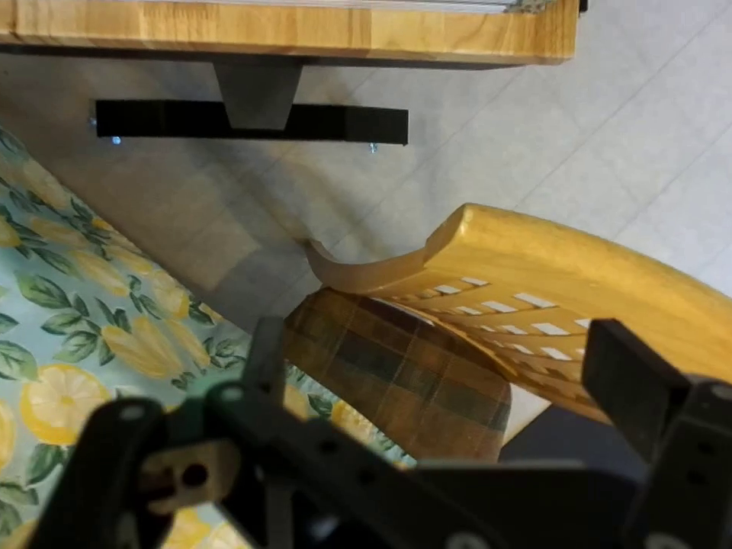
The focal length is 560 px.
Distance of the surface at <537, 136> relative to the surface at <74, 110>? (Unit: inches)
41.4 inches
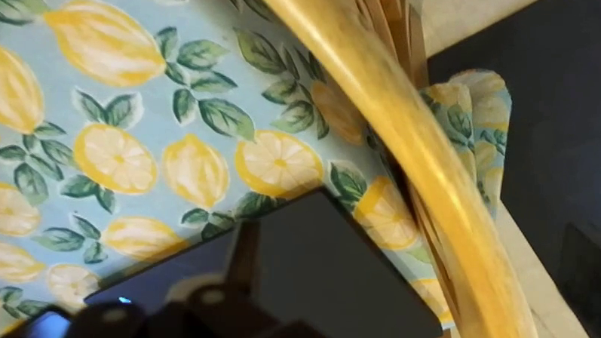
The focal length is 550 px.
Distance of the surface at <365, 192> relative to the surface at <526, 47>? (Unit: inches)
34.4 inches
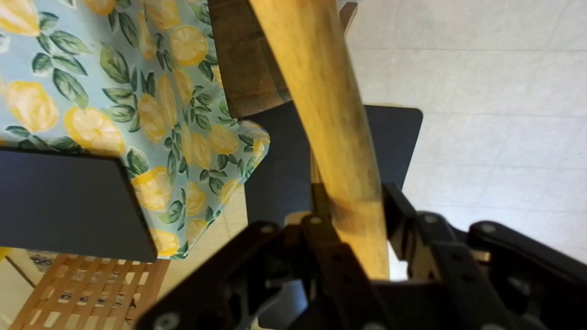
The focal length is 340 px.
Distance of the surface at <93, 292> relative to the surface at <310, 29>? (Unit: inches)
47.4 inches
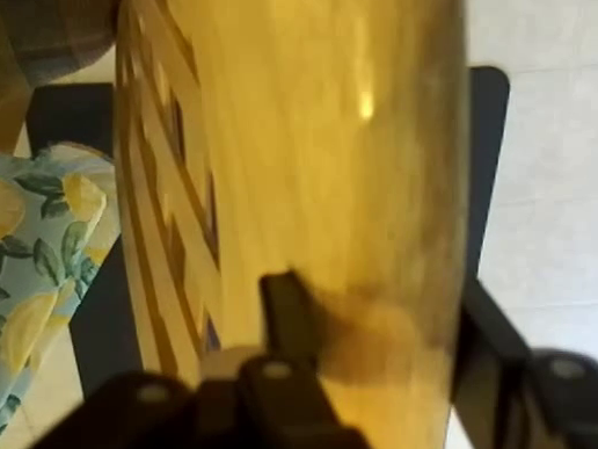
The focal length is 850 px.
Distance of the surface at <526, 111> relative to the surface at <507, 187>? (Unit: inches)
5.2 inches
